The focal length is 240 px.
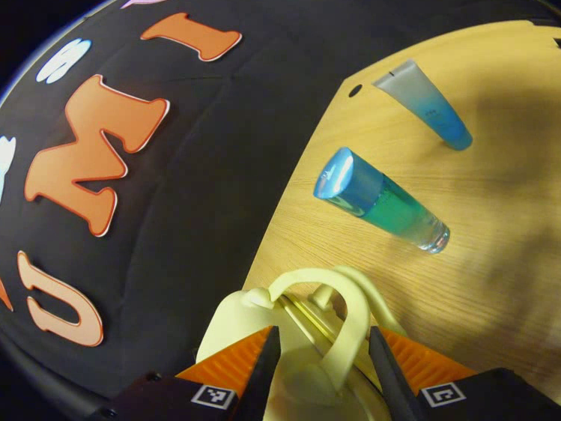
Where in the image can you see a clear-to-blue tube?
[425, 104]

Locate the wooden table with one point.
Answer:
[540, 238]

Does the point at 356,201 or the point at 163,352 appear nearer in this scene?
the point at 356,201

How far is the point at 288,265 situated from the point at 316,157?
0.32 metres

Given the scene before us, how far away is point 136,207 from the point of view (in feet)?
1.75

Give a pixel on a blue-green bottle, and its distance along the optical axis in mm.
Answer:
(384, 202), 152 mm

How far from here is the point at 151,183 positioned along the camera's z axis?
0.54 meters

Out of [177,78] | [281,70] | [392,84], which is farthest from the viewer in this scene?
[281,70]

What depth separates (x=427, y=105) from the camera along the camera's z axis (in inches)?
7.16

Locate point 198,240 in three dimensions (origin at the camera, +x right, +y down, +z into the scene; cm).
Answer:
(-22.2, 8.8, 61.7)

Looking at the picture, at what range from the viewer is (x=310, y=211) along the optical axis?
489 millimetres

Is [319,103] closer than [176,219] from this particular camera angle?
No

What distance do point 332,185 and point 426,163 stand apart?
196mm

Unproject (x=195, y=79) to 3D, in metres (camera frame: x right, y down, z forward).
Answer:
(-0.244, -0.394, 0.525)

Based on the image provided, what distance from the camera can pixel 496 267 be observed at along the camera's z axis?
0.442ft

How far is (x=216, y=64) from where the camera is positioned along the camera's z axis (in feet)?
1.78

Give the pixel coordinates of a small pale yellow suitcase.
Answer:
[299,404]

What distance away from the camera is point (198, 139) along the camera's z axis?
58.3 cm

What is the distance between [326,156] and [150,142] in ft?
1.46

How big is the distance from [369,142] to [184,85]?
49.4 centimetres

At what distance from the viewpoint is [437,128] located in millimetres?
204
